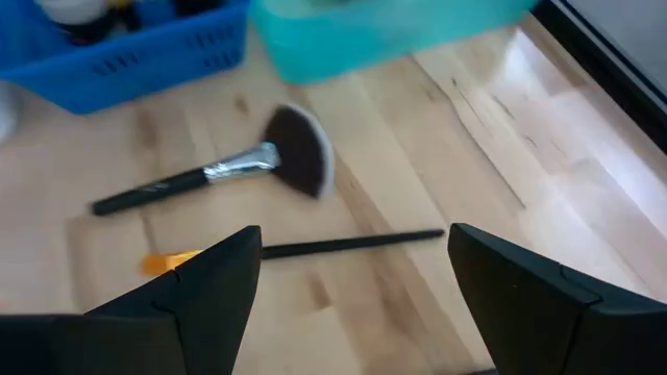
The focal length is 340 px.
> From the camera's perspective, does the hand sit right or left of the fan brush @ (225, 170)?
right
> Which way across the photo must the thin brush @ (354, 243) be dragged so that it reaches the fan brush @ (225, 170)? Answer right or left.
left
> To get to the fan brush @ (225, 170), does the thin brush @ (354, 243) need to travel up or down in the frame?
up
